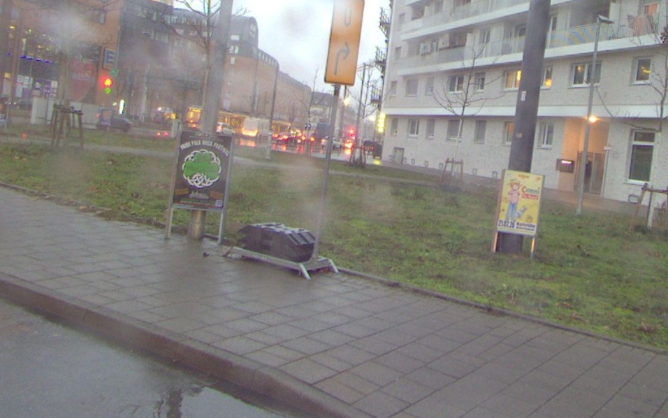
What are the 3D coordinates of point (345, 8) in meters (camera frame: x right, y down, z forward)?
(0.13, -1.96, 6.90)

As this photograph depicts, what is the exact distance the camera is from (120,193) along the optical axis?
11660mm

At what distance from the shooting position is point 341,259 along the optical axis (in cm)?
835

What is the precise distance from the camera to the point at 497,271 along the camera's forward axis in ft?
29.1

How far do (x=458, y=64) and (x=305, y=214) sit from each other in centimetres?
3496

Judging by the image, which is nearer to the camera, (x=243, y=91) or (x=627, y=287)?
(x=243, y=91)

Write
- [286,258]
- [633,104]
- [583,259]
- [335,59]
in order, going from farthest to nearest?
[633,104] → [583,259] → [286,258] → [335,59]

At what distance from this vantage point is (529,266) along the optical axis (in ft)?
30.4

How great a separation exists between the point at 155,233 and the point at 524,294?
4.44 m

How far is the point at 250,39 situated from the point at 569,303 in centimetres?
426

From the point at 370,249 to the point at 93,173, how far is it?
827 centimetres

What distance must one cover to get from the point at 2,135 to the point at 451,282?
19.2 metres

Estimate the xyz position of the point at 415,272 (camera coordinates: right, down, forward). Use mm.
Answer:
(953, 713, 7998)

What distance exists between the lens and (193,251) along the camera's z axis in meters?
8.23

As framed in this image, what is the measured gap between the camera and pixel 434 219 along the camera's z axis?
44.0ft

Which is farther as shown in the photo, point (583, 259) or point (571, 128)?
point (571, 128)

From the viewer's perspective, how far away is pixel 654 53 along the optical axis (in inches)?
1135

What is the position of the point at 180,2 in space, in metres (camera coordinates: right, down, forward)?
(-2.80, -3.67, 12.87)

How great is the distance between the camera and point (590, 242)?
39.8 feet

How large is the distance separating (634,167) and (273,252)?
2790 centimetres

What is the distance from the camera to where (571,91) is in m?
34.2

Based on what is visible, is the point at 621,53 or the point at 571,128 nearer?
the point at 621,53

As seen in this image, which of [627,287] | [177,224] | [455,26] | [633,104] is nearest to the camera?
[627,287]
